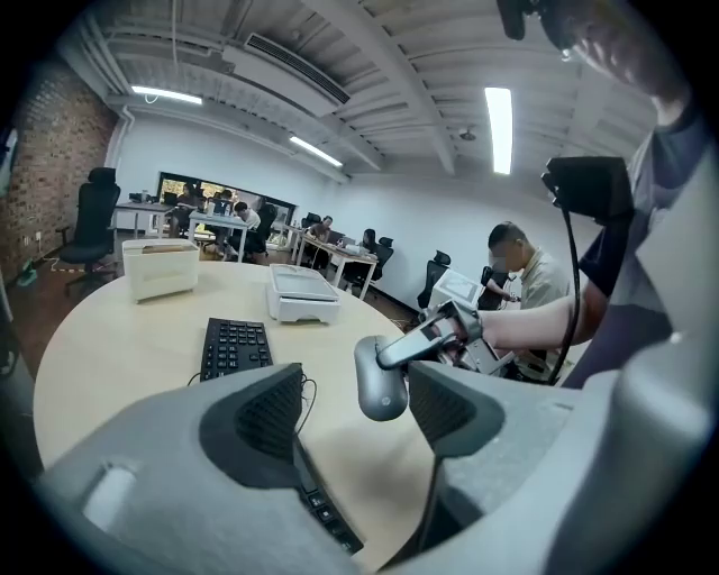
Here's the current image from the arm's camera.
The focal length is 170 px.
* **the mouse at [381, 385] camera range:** 0.16 m
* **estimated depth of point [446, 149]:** 1.92 m
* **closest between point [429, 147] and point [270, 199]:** point [429, 147]
